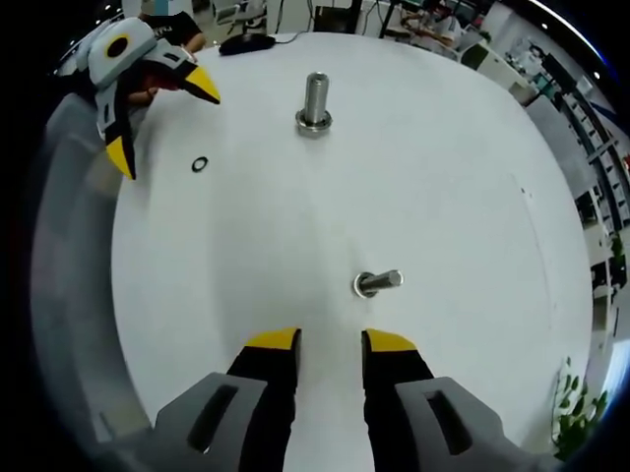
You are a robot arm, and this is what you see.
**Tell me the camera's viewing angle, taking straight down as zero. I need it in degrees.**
About 18 degrees

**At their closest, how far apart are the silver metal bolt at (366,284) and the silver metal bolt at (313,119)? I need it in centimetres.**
About 13.2 centimeters

